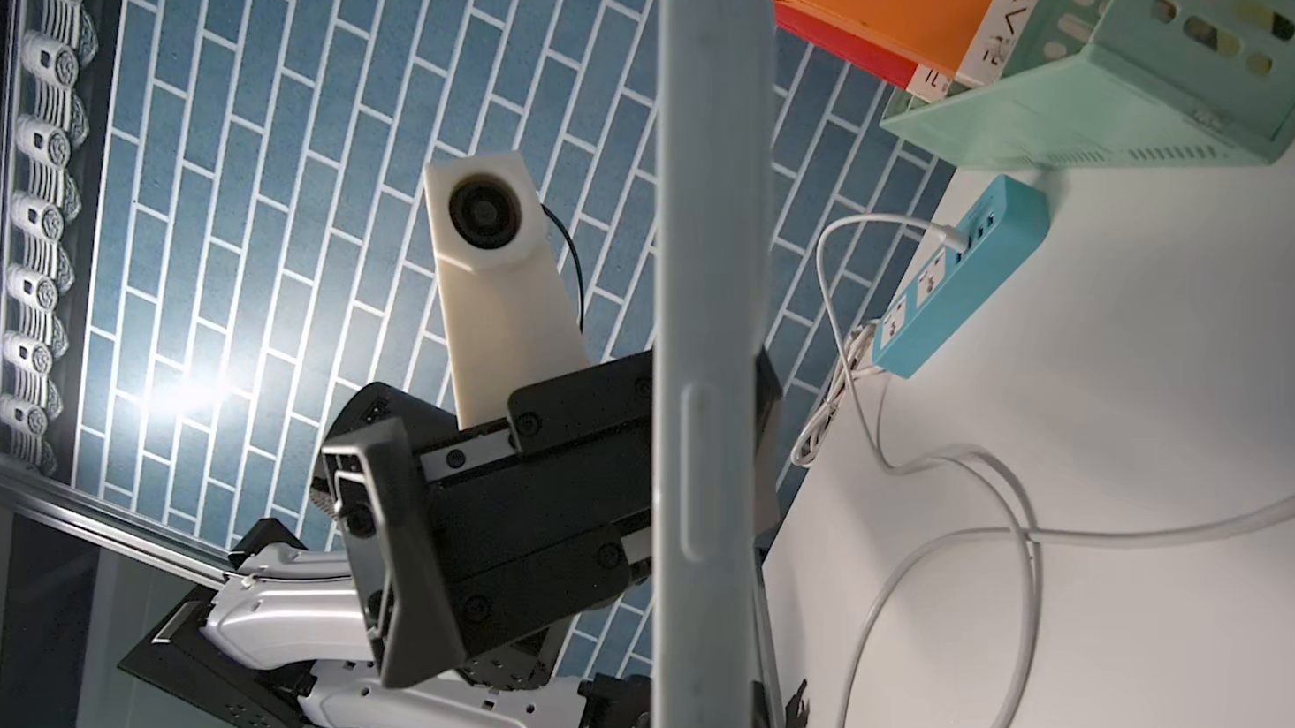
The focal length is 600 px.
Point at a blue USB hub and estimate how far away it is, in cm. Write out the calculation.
Pixel: (1004, 226)
Endpoints: (933, 255), (983, 301)
Apparent size = sqrt((983 - 933)^2 + (301 - 255)^2) = 68 px
Actual size ≈ 4.6 cm
Distance = focal length * actual size / apparent size = 600 * 4.6 / 68 = 40.6 cm
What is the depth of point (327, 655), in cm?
41.9
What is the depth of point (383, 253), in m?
0.656
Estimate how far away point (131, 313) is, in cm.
68.0
